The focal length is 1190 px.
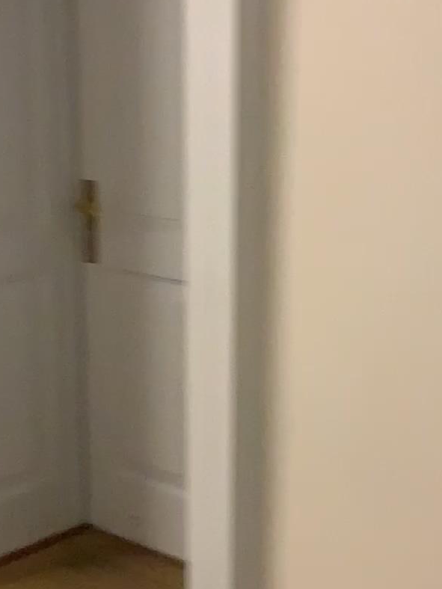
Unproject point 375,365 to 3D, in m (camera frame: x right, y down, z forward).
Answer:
(0.26, 0.12, 2.00)

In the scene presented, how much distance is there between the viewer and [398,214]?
6.34ft

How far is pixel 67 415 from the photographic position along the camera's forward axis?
3.47m

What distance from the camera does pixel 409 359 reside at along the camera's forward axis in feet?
6.41

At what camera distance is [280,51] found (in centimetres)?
200

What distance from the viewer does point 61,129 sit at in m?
3.31

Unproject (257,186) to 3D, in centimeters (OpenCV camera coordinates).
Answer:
(6, -19, 207)

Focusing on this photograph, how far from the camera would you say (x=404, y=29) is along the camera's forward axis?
73.9 inches

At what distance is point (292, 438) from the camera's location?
213cm

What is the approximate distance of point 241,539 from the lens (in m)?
2.24

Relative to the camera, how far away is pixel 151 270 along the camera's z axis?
119 inches
